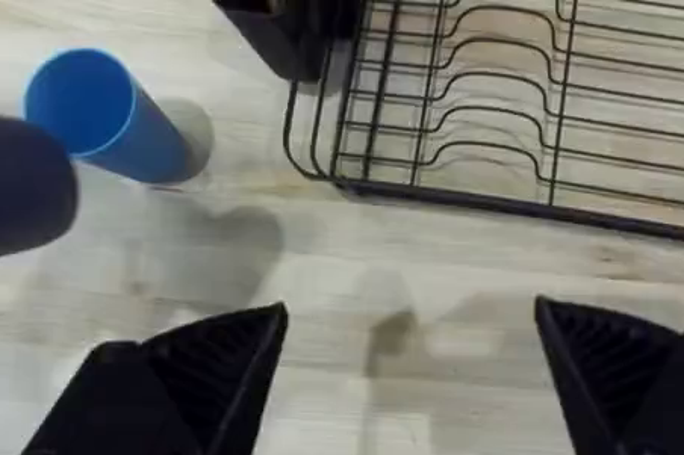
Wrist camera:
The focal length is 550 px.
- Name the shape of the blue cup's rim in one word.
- Round
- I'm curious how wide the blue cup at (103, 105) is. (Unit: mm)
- About 61 millimeters.
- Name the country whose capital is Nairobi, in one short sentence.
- Nairobi is the capital of Kenya.
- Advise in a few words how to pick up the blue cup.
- Grip its sides gently
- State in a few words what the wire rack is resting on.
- A light wooden surface
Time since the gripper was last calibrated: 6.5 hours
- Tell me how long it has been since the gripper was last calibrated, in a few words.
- 6.5 hours
